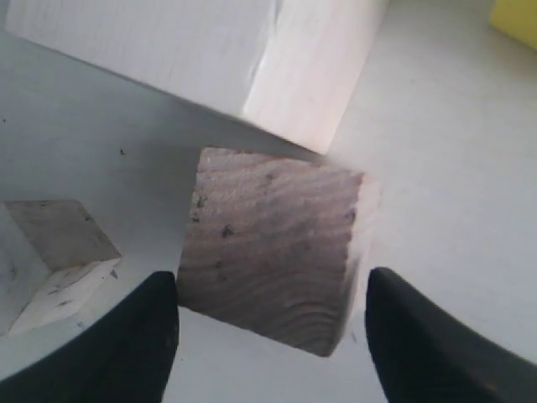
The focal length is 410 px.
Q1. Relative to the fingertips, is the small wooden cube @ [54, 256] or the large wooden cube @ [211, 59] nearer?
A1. the large wooden cube

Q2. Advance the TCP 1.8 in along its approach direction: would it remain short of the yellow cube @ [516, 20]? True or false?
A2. false

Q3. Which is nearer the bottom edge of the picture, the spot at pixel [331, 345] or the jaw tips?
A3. the spot at pixel [331, 345]

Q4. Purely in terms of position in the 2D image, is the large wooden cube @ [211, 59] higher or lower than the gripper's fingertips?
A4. higher

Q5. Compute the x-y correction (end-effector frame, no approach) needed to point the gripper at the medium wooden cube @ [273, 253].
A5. right by 0.0 in, then up by 0.7 in

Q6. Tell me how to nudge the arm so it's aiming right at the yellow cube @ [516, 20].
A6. right by 2.9 in, then up by 3.0 in

